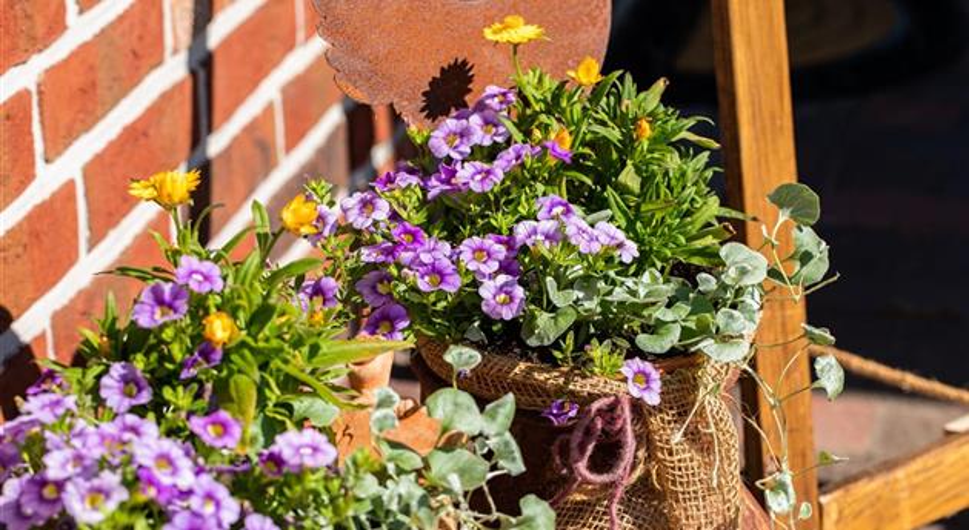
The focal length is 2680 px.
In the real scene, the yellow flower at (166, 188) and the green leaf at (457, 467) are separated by 0.7 feet, point to point.
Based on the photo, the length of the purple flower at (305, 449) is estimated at 0.1 feet.
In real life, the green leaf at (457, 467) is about 0.1 feet long.
